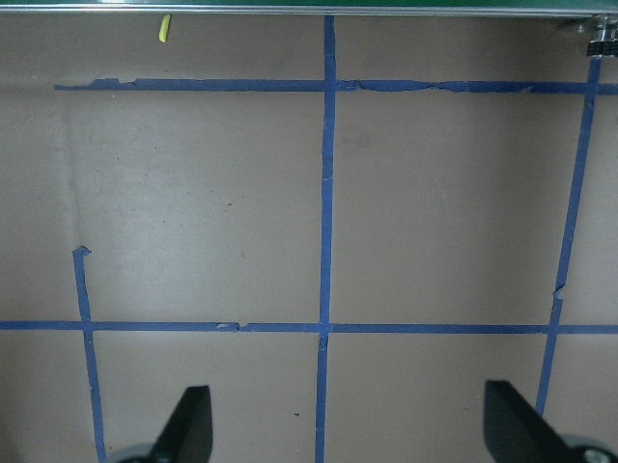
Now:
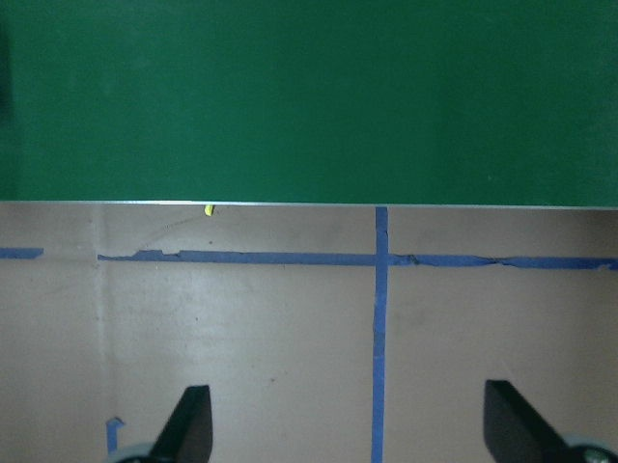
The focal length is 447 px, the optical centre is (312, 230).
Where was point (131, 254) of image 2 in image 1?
[88, 83]
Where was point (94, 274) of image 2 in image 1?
[51, 104]
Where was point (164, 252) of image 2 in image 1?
[120, 80]
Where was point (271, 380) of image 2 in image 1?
[229, 205]
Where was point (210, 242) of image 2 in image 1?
[165, 69]
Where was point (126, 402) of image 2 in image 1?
[92, 232]
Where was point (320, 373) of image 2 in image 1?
[274, 197]
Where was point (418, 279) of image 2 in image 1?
[363, 103]
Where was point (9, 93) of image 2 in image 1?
out of view
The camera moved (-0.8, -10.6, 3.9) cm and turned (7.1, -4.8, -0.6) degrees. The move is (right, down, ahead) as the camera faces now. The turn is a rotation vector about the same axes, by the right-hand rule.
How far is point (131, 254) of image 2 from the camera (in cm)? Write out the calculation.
Match in image 1: (88, 83)
Lens distortion: small
Without the rotation = (88, 83) rotated by (-7.1, 4.8, 0.6) degrees = (140, 144)
Parallax in y = 144 - 254 = -110 px
Pixels from centre = 144 - 230 = -86 px
Depth = (focal length * move down - pixels from centre * move ahead) / parallax = (447 * (-10.6) - (-86) * 3.9) / (-110) = (-4738.2 - (-335.4)) / (-110) = -4402.8 / (-110) = 40.0 cm
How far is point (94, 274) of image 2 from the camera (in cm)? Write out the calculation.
Match in image 1: (51, 104)
Lens distortion: small
Without the rotation = (51, 104) rotated by (-7.1, 4.8, 0.6) degrees = (106, 164)
Parallax in y = 164 - 274 = -110 px
Pixels from centre = 164 - 230 = -66 px
Depth = (focal length * move down - pixels from centre * move ahead) / parallax = (447 * (-10.6) - (-66) * 3.9) / (-110) = (-4738.2 - (-257.4)) / (-110) = -4480.8 / (-110) = 40.7 cm
